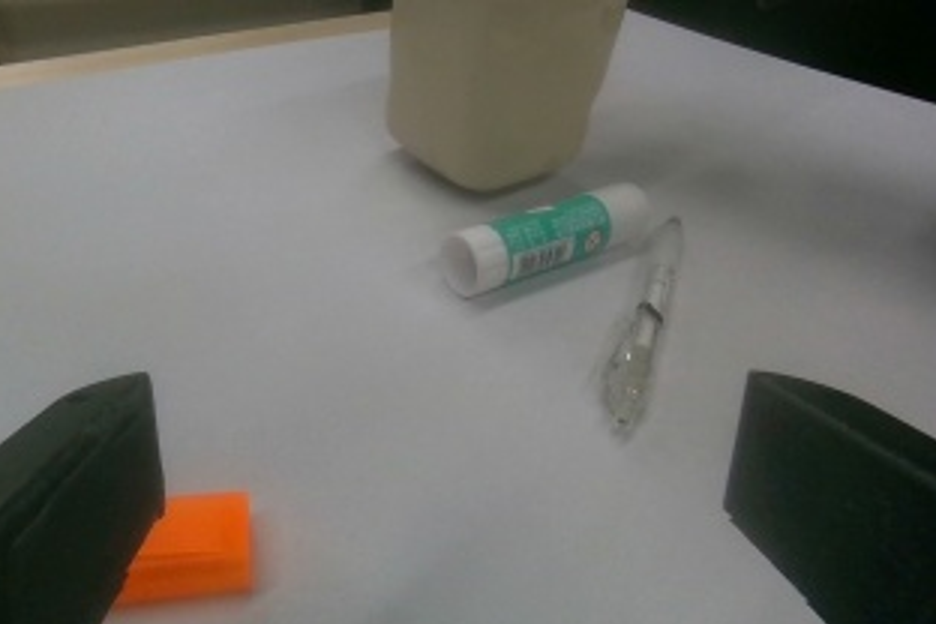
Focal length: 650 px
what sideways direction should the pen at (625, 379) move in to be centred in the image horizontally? Left.
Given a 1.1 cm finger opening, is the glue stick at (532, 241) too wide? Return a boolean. True
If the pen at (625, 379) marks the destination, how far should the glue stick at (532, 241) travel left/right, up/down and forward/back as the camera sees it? Right 2.4 cm, down 5.3 cm, back 3.3 cm.
